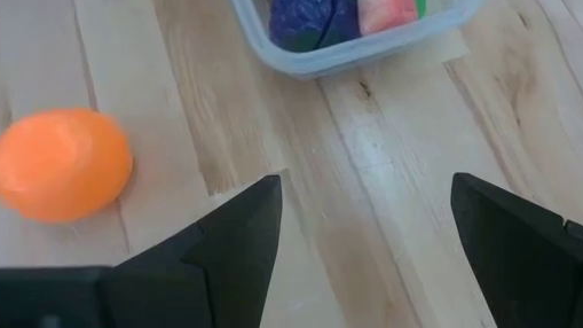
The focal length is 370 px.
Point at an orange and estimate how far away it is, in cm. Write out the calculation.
Location: (60, 157)
Endpoints: (61, 109), (61, 221)
Apparent span = 221 - 109 = 112 px
Actual span ≈ 4.9 cm
Depth = focal length × actual span / apparent span = 370 × 4.9 / 112 = 16.2 cm
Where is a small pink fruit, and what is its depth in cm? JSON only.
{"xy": [388, 7], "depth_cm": 17.4}
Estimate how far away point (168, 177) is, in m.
0.196
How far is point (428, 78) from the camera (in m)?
0.225
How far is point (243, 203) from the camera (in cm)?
8.5
